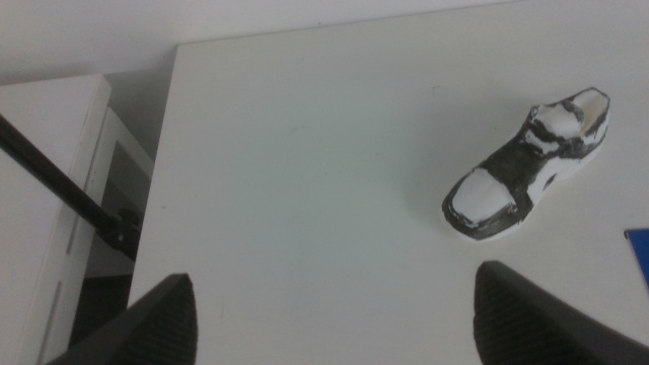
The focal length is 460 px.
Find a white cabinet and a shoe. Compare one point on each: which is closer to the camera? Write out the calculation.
White cabinet: pixel (28, 223), depth: about 44.0 cm
Shoe: pixel (527, 161), depth: about 34.8 cm
Compare the depths: 34.8 < 44.0
Closer: shoe
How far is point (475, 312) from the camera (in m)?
0.119
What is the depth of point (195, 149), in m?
0.477
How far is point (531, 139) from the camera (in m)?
0.352
